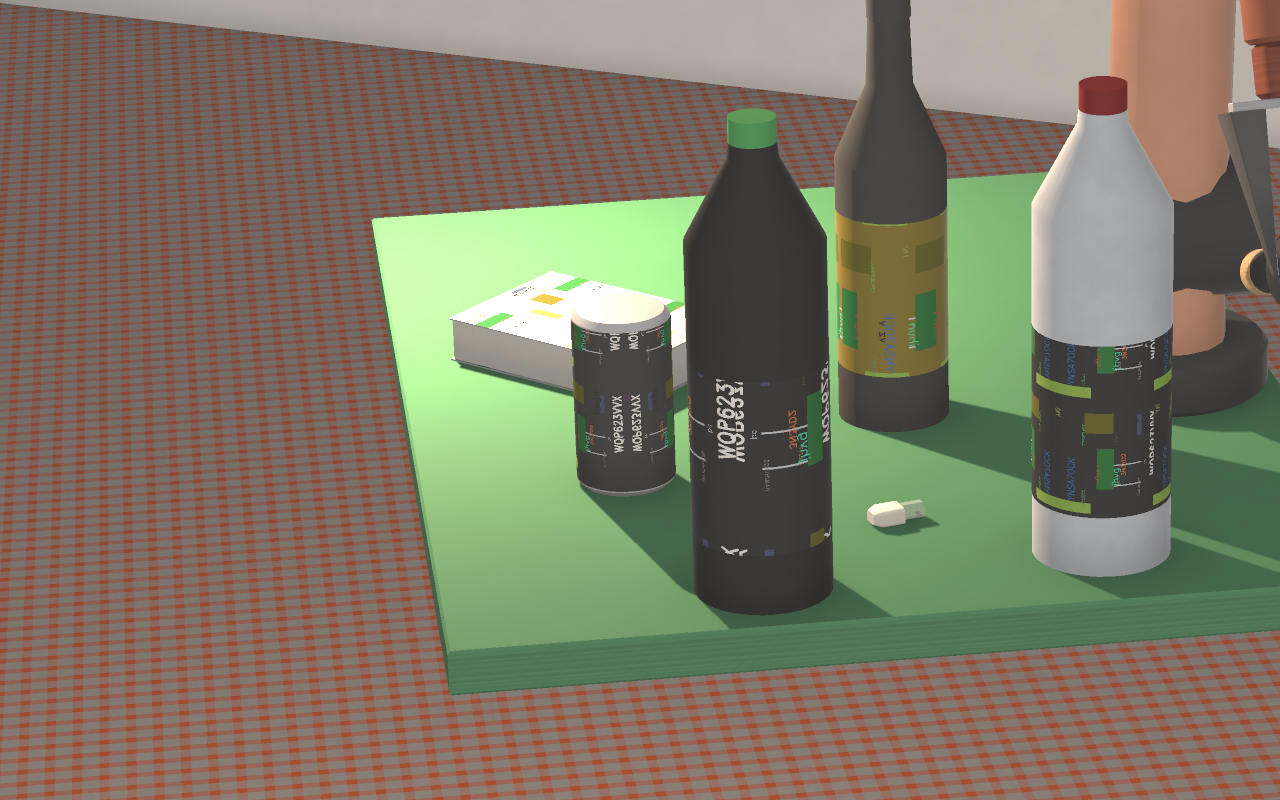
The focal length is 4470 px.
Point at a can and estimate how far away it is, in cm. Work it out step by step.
Location: (623, 394)
Edges: (619, 293), (627, 495)
Size in pixels = sqrt((627 - 619)**2 + (495 - 293)**2) = 202 px
Physical size ~ 13.3 cm
Distance from the camera = focal length * physical size / size in pixels = 4470 * 13.3 / 202 = 294.3 cm
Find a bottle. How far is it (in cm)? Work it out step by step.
Location: (1102, 347)
Edges: (1102, 76), (1102, 576)
Size in pixels = 576 - 76 = 500 px
Physical size ~ 31.8 cm
Distance from the camera = focal length * physical size / size in pixels = 4470 * 31.8 / 500 = 284.3 cm
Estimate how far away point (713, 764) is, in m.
4.64
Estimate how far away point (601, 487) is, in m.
2.96
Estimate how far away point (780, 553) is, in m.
2.76
